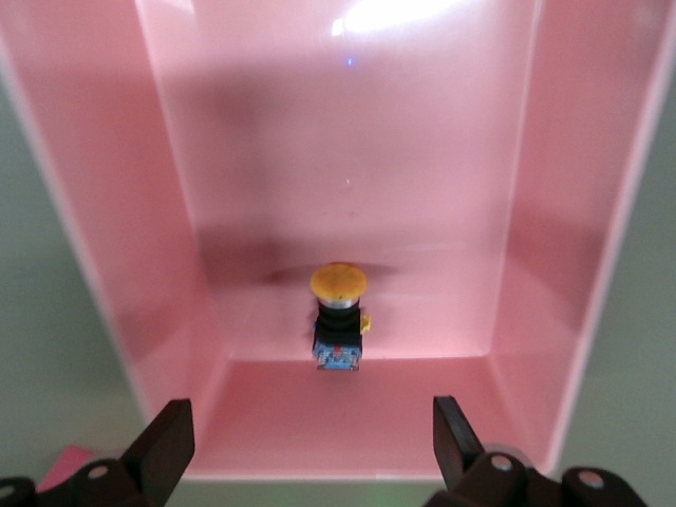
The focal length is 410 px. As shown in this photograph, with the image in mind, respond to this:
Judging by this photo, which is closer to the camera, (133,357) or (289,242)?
(133,357)

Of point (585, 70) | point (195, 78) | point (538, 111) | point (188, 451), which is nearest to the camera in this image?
point (188, 451)

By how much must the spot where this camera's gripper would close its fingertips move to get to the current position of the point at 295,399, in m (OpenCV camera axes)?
(-0.023, 0.050, 0.145)

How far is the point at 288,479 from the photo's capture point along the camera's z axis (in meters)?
0.26

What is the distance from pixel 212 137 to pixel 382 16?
0.408 feet

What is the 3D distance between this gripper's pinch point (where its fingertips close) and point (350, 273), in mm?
134

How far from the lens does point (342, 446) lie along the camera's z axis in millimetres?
274

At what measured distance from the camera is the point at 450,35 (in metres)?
0.23

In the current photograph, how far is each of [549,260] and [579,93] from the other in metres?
0.09

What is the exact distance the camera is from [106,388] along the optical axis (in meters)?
0.37

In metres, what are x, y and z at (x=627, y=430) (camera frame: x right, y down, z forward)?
(0.262, 0.160, 0.369)

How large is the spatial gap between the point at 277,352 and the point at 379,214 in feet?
0.49

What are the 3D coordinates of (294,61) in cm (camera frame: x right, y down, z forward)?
(-2.7, -11.2, 23.6)

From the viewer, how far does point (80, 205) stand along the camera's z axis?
18.9 cm

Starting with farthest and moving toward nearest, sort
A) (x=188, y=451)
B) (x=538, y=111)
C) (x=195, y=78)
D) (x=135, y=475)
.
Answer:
1. (x=195, y=78)
2. (x=538, y=111)
3. (x=188, y=451)
4. (x=135, y=475)

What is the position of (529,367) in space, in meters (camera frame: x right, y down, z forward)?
(0.118, 0.070, 0.253)

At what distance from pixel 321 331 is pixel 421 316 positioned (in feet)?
0.26

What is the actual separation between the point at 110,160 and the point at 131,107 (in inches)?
1.44

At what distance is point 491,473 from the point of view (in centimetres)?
10.1

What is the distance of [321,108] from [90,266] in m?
0.15

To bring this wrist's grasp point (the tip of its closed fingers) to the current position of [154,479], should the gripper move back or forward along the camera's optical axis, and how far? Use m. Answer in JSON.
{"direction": "back", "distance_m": 0.046}

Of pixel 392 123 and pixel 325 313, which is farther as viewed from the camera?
pixel 325 313

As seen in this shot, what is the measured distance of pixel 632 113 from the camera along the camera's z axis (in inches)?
5.99

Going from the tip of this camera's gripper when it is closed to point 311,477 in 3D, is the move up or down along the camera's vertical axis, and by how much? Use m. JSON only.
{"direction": "down", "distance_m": 0.081}

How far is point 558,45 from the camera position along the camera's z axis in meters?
0.20

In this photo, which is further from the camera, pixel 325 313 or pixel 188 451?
pixel 325 313

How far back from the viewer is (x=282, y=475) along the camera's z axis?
0.850 ft
